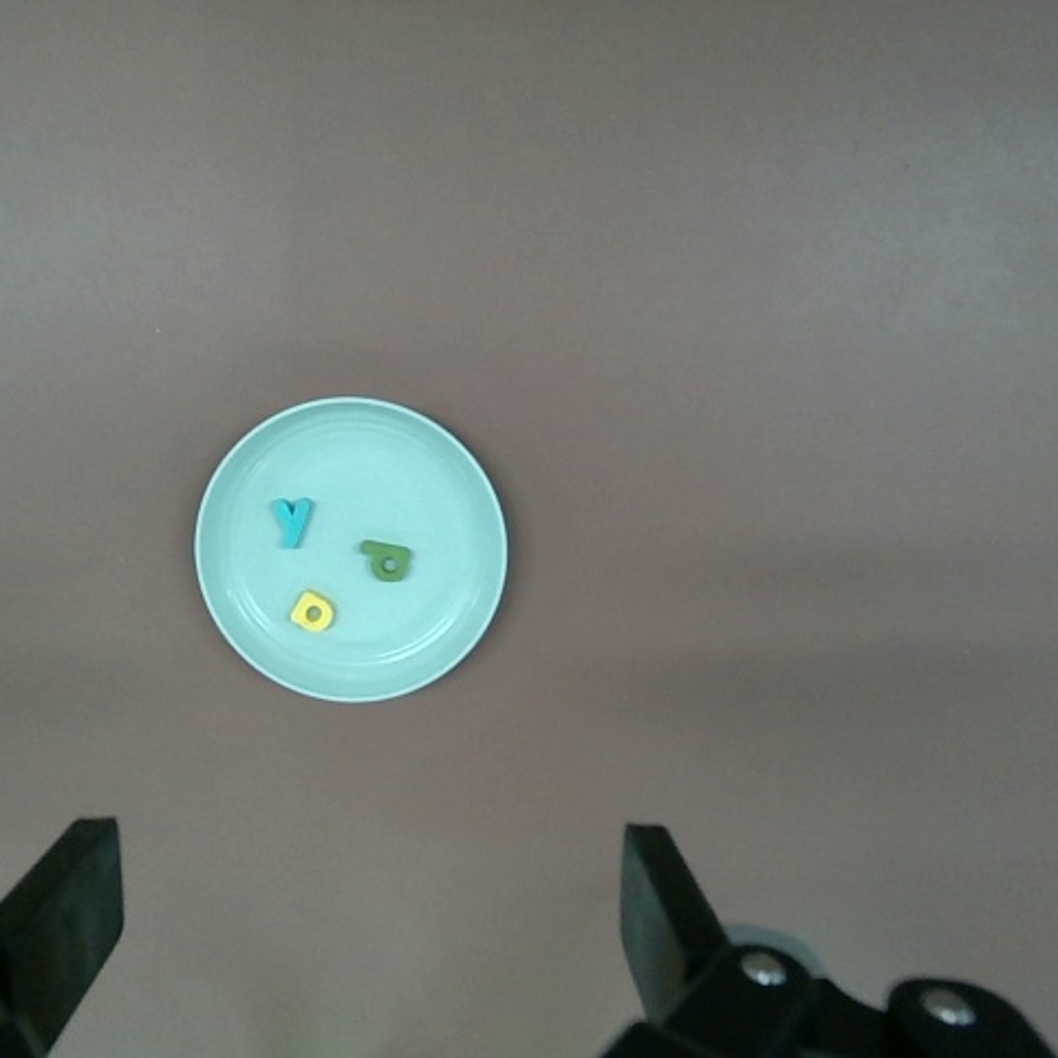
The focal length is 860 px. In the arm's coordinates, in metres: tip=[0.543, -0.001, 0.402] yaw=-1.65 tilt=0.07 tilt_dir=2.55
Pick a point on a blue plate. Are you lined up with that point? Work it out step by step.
Blue plate: at (389, 618)
Where the gripper would land: (432, 518)
Offset right in the image: about -0.030 m
Offset up in the image: about -0.068 m
Image right, in the arm's axes = (cos(yaw), sin(yaw)) = (cos(-1.65), sin(-1.65)) = (-0.079, -0.997)
Image up, in the arm's axes = (-sin(yaw), cos(yaw)) = (0.997, -0.079)
Move = offset right * image right + offset up * image up = -0.030 * (-0.079, -0.997) + (-0.068) * (0.997, -0.079) = (-0.065, 0.035) m
Goal = tip + move = (0.543, -0.001) + (-0.065, 0.035) = (0.478, 0.034) m
Distance to move = sqrt((-0.065)^2 + 0.035^2) = 0.074 m
Lined up (within 0.02 m)? 0.074 >= 0.02, so no
